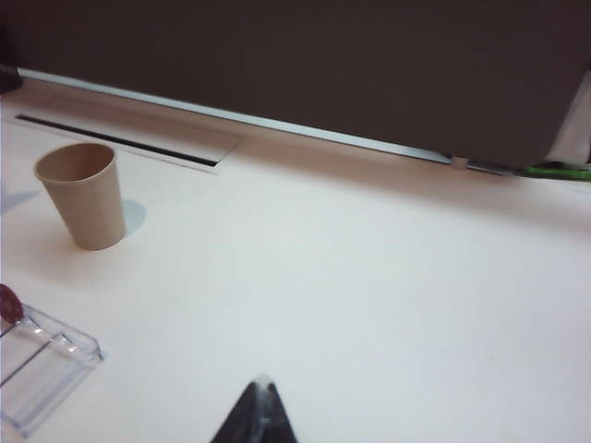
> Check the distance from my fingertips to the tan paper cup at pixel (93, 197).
0.374 meters
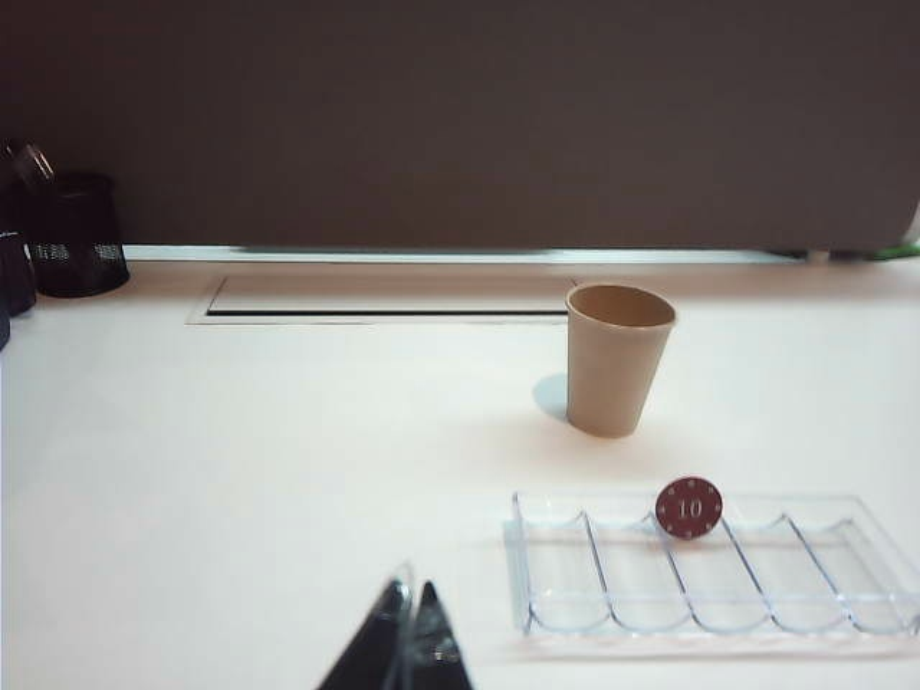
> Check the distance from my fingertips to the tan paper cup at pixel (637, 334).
0.349 meters
